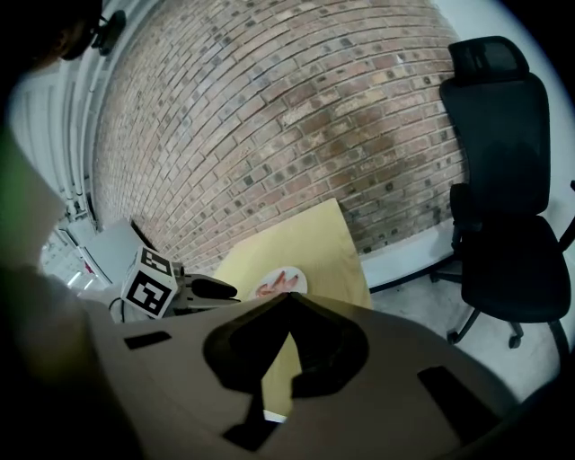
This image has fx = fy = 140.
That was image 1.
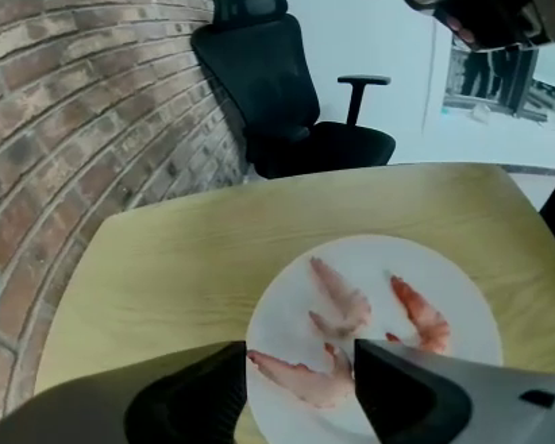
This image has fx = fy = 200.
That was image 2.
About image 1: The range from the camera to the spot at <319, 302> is 3.3 inches.
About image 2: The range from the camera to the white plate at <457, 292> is 3.8 inches.
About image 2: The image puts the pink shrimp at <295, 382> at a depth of 3.6 inches.
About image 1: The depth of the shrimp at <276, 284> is 11.8 inches.
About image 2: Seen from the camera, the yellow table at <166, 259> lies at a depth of 7.9 inches.
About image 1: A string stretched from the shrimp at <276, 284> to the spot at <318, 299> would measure 9.0 inches.
